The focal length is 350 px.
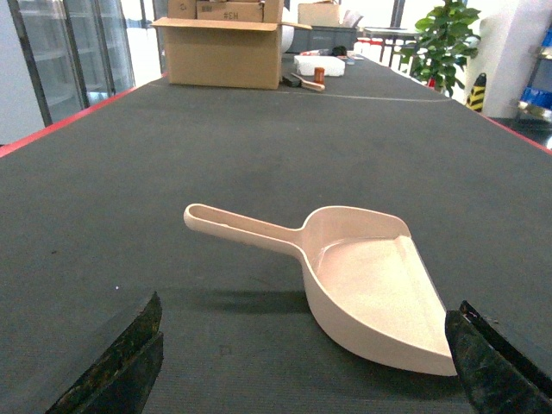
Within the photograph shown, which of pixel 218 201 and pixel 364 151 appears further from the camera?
pixel 364 151

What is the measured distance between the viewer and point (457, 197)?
663mm

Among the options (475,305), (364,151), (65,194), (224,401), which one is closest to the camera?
(224,401)

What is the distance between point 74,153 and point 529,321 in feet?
2.809

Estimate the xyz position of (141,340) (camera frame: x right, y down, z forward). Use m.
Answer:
(-0.036, 0.032, 0.087)

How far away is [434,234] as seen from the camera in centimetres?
54.2

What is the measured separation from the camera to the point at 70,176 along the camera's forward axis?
0.659 meters

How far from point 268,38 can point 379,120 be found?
1.627ft

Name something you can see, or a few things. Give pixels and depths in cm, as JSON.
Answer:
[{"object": "tray", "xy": [362, 276], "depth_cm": 40.6}]

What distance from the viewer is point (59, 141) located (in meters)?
0.771

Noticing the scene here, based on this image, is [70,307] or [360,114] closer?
[70,307]

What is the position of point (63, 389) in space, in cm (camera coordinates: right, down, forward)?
(-4.1, 3.2, 6.4)

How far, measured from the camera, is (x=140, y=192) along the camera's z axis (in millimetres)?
607

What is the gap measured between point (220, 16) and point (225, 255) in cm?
95.5

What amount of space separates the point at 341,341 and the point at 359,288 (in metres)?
0.081

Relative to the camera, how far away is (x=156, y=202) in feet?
1.895

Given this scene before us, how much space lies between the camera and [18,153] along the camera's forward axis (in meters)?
0.671

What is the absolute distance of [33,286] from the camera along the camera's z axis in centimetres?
39.4
